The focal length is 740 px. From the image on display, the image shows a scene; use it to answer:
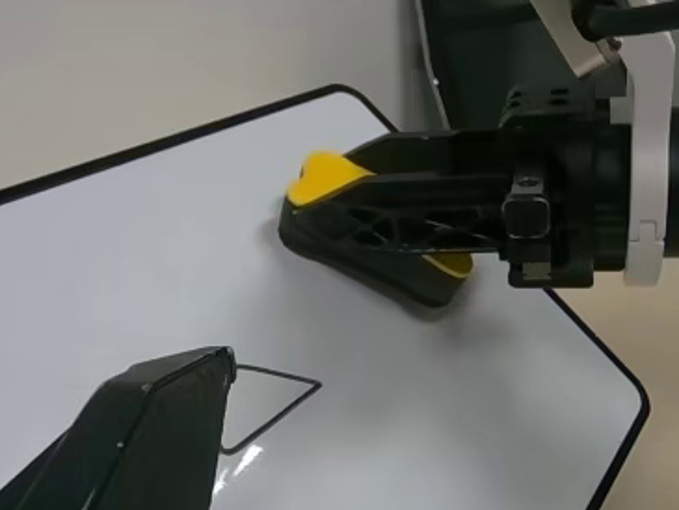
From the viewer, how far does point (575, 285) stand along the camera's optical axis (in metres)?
0.235

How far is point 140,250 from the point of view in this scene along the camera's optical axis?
23.6 centimetres

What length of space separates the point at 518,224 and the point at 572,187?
0.86 inches

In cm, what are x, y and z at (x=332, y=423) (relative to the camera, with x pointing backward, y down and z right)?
(-22.7, 5.2, -0.2)

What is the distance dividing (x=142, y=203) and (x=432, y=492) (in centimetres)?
13.1

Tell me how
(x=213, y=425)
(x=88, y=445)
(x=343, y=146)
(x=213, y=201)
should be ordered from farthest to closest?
1. (x=343, y=146)
2. (x=213, y=201)
3. (x=213, y=425)
4. (x=88, y=445)

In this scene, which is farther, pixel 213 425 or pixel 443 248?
pixel 443 248

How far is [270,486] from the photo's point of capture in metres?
0.206

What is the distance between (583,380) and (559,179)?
108 millimetres

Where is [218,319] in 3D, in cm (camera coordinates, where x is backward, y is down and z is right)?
(-23.3, 2.0, -3.7)

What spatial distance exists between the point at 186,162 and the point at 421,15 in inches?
28.92

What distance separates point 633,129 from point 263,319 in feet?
0.415

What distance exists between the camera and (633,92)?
203 mm

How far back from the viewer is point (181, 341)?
0.730ft

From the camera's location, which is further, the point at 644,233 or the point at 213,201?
the point at 213,201

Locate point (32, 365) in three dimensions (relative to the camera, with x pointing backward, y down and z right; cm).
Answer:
(-19.9, 2.9, -7.9)

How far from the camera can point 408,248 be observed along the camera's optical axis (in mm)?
242

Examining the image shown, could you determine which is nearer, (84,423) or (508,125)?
(84,423)

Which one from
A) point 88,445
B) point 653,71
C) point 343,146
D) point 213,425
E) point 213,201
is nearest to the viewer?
point 88,445

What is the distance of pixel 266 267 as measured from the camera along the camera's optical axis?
0.254 meters

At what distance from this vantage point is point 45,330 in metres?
0.207

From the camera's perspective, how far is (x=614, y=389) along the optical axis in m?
0.293

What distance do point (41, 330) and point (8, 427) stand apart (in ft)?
0.096
